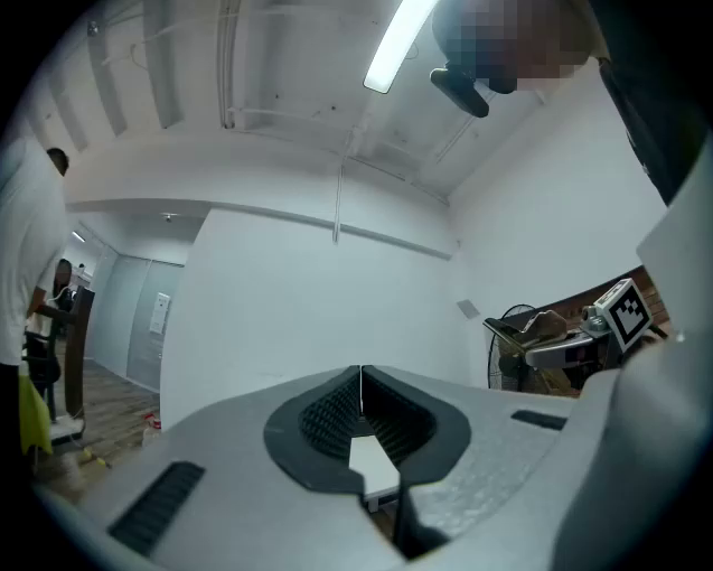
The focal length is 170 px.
<question>Camera distance of pixel (336,230)? Tell me briefly.</question>
<answer>It's roughly 1.30 metres from the lens.</answer>
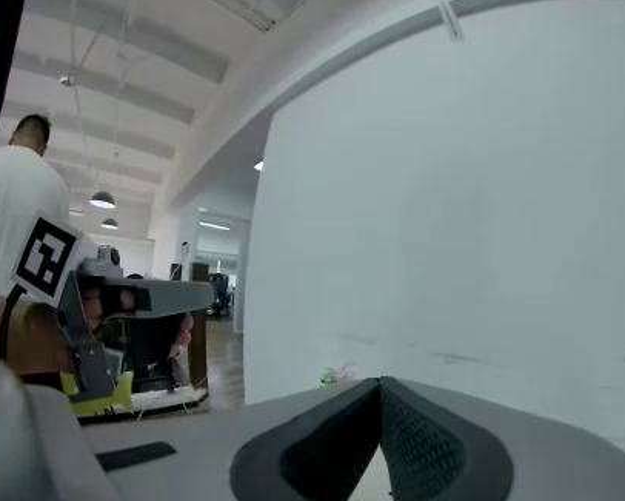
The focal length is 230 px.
<question>Camera distance of pixel (311,289)? Tell me briefly.</question>
<answer>It's roughly 0.81 metres from the lens.</answer>
